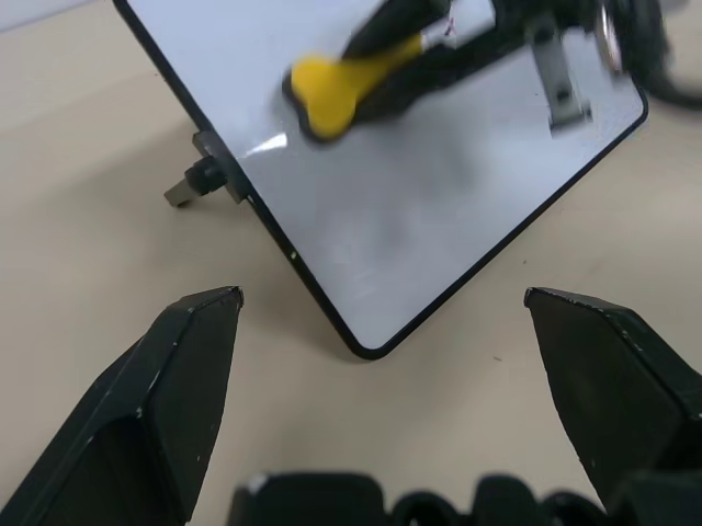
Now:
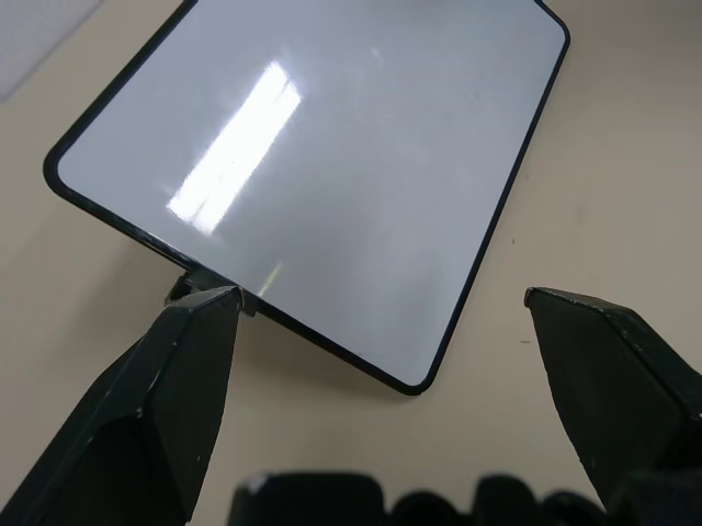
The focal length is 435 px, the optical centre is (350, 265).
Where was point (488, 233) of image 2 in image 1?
[500, 245]
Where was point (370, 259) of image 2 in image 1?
[378, 208]
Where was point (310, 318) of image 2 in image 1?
[297, 231]
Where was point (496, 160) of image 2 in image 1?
[534, 183]
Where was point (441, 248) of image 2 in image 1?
[450, 234]
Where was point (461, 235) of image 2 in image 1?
[473, 232]
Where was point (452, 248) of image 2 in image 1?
[460, 239]
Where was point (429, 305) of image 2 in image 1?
[416, 280]
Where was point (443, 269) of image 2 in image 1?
[444, 254]
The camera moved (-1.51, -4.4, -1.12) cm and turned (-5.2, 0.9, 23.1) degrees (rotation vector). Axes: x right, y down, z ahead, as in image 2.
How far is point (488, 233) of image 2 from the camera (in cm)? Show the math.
In image 1: (500, 245)
Lens distortion: small
Corrected for the turn = (500, 245) rotated by (5.2, -0.9, -23.1) degrees = (467, 150)
Disparity in y = 150 - 233 = -83 px
Pixels from centre = 150 - 265 = -115 px
Depth = (focal length × move down - pixels from centre × move ahead) / disparity = (435 × (-4.4) - (-115) × (-1.12)) / (-83) = (-1914 - 128.8) / (-83) = -2042.8 / (-83) = 24.6 cm
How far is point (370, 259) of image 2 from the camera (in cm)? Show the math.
In image 1: (378, 208)
Lens distortion: small
Corrected for the turn = (378, 208) rotated by (5.2, -0.9, -23.1) degrees = (339, 163)
Disparity in y = 163 - 259 = -96 px
Pixels from centre = 163 - 265 = -102 px
Depth = (focal length × move down - pixels from centre × move ahead) / disparity = (435 × (-4.4) - (-102) × (-1.12)) / (-96) = (-1914 - 114.24) / (-96) = -2028.24 / (-96) = 21.1 cm
